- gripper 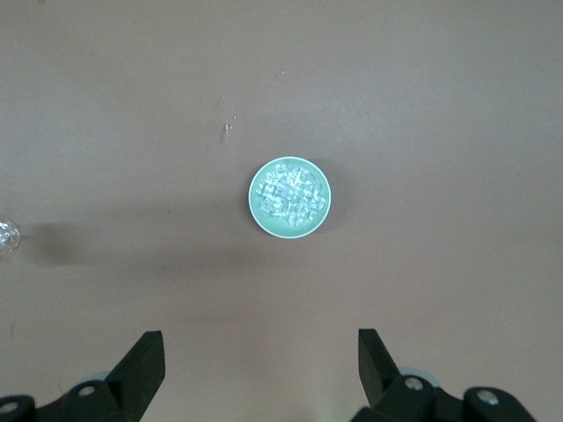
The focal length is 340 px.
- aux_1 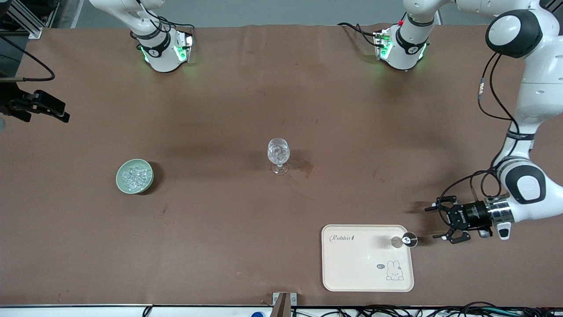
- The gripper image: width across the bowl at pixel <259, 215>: 14.0 cm
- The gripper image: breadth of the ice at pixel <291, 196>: 11.0 cm
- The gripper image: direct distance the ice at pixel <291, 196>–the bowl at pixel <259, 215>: 6.2 cm
